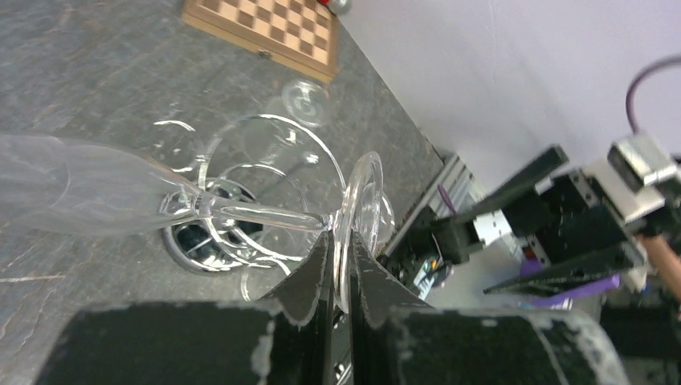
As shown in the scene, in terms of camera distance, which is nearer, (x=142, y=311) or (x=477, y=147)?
(x=142, y=311)

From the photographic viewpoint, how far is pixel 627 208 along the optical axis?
298 mm

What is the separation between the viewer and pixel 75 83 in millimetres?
463

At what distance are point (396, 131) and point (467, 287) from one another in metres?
0.389

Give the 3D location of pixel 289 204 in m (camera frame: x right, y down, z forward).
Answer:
(-0.095, 0.017, 0.581)

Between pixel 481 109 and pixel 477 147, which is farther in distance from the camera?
pixel 477 147

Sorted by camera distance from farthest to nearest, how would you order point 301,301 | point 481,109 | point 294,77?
point 481,109
point 294,77
point 301,301

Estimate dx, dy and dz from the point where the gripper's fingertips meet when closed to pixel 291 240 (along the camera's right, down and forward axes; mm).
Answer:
(-86, 57, 417)

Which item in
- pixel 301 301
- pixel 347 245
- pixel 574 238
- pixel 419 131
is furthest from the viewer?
pixel 419 131

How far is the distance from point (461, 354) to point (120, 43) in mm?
637

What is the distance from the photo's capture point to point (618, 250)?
0.954ft

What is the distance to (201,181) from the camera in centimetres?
51.6

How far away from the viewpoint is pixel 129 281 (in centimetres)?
43.5

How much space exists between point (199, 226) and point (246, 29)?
0.367 meters

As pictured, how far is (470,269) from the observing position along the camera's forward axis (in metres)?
0.808

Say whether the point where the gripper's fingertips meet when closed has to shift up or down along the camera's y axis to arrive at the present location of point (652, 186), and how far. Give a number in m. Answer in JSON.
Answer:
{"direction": "up", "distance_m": 0.025}

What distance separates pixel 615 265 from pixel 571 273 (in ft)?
0.111

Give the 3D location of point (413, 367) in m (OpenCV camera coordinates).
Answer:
(0.006, 0.015, 0.030)

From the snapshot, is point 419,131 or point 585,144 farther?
point 419,131

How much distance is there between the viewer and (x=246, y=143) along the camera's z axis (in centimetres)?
57.2

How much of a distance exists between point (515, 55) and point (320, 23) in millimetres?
401

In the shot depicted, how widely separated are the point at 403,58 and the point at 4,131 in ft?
2.372

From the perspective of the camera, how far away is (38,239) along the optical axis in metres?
0.397

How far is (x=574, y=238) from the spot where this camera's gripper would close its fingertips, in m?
0.285

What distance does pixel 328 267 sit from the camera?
0.102 m

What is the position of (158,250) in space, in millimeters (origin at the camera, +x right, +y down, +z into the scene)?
(-252, 76, 463)

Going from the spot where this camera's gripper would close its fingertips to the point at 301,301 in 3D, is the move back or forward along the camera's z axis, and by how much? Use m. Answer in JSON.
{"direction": "back", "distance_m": 0.073}
